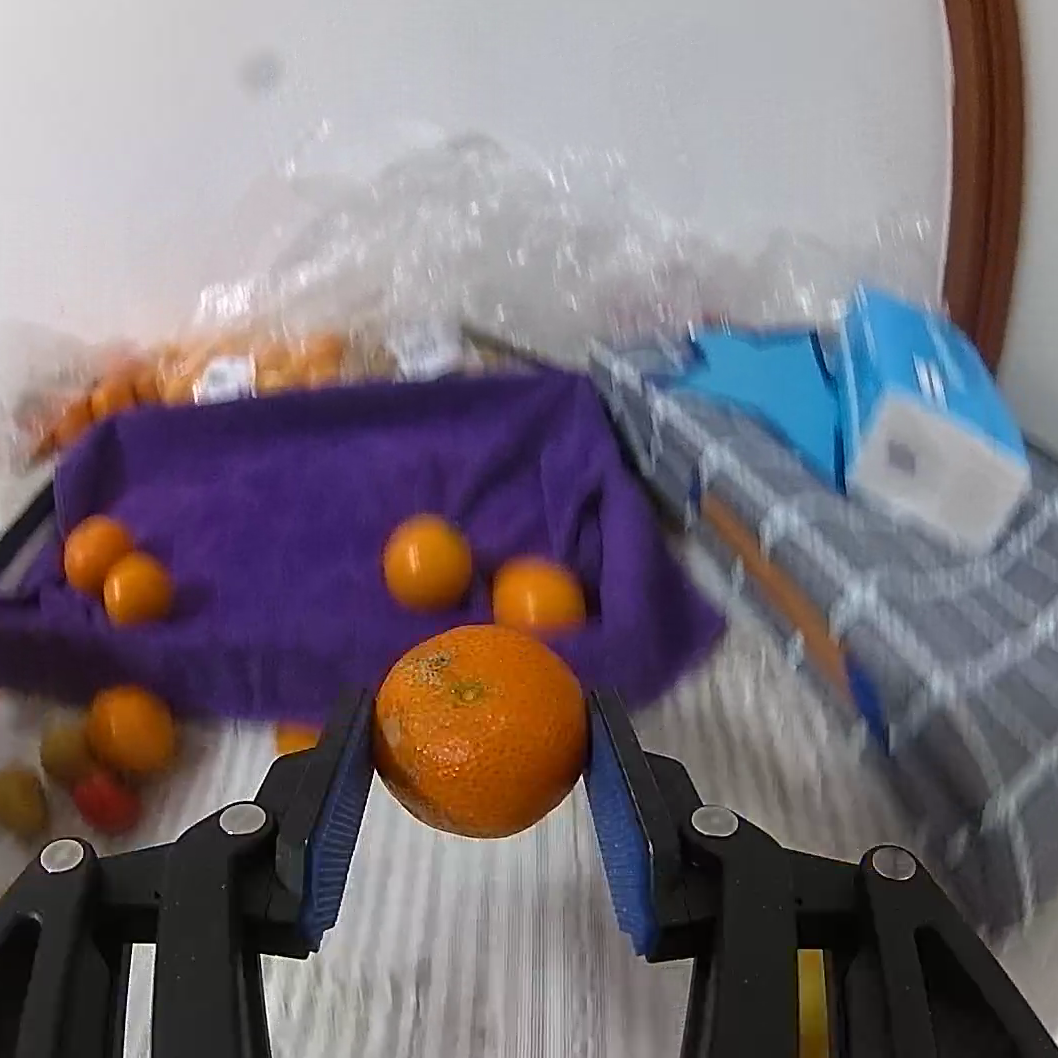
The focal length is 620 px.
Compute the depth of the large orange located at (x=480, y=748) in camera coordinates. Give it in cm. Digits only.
9.5
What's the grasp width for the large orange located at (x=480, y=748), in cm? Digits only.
3.6
